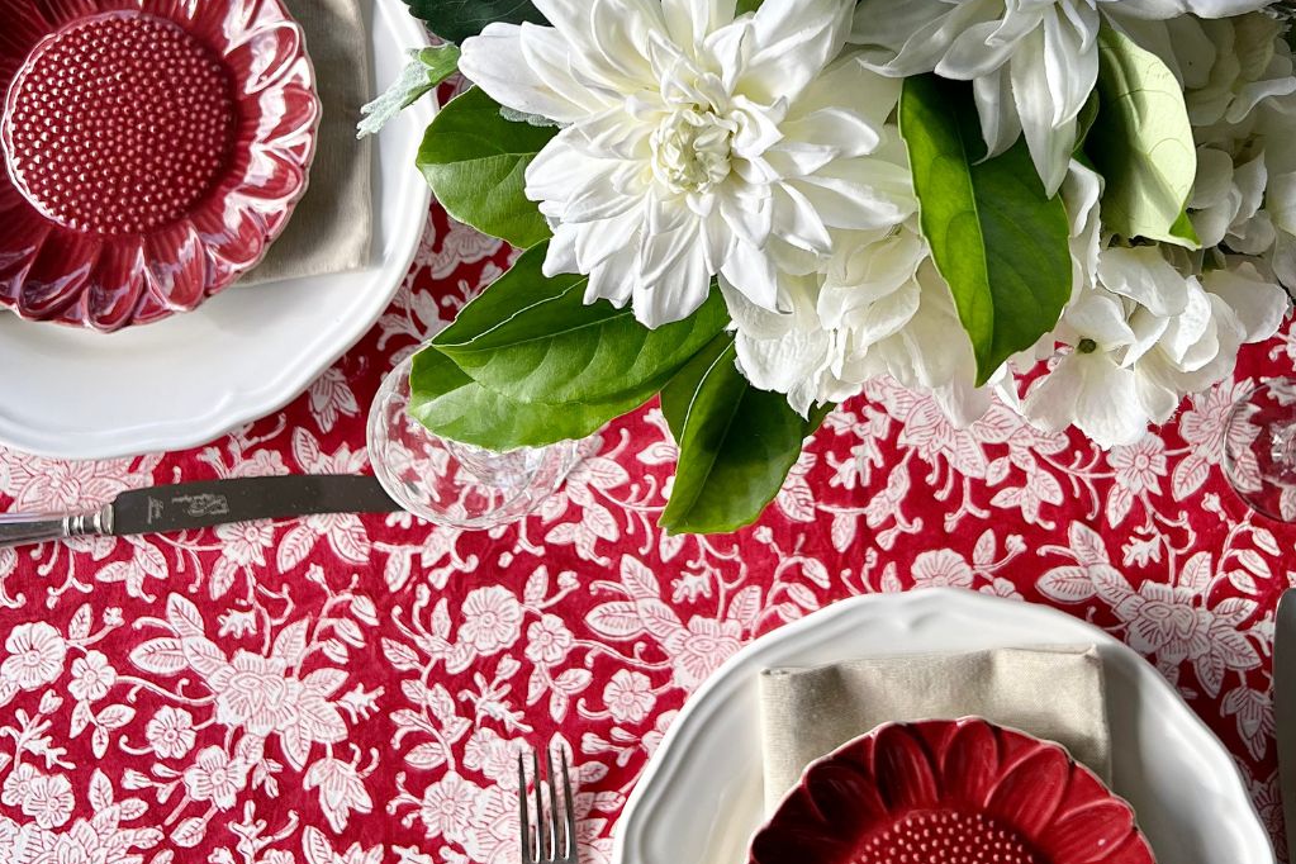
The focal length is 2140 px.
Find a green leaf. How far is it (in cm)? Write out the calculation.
Location: (986, 223)
Edges: (925, 74), (1031, 342)
Span in the image = sqrt((1031 - 925)**2 + (342 - 74)**2) = 288 px
Physical span ~ 8.2 cm
Distance = focal length * physical span / span in the image = 2140 * 8.2 / 288 = 60.9 cm
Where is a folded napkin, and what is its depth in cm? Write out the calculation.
Location: (930, 694)
Edges: (760, 716), (1101, 688)
Span in the image = sqrt((1101 - 760)**2 + (716 - 688)**2) = 342 px
Physical span ~ 14.9 cm
Distance = focal length * physical span / span in the image = 2140 * 14.9 / 342 = 93.2 cm
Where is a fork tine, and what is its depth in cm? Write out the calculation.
Location: (569, 802)
Edges: (561, 743), (573, 859)
Span in the image = sqrt((573 - 561)**2 + (859 - 743)**2) = 117 px
Physical span ~ 5.2 cm
Distance = focal length * physical span / span in the image = 2140 * 5.2 / 117 = 95.1 cm
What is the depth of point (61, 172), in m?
0.97
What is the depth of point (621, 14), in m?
0.60
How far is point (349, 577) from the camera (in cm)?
99.3
